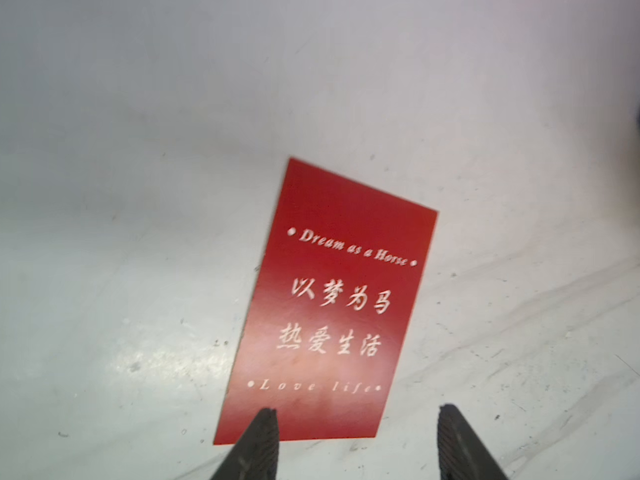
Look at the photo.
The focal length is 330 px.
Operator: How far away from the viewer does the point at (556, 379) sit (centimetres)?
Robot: 28.9 centimetres
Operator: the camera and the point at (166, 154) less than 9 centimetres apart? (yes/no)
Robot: No
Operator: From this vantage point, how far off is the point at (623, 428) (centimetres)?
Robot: 37.0 centimetres
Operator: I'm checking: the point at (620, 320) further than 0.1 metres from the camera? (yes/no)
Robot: Yes
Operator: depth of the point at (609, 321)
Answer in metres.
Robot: 0.307 metres
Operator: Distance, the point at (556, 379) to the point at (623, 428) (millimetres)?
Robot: 188 millimetres
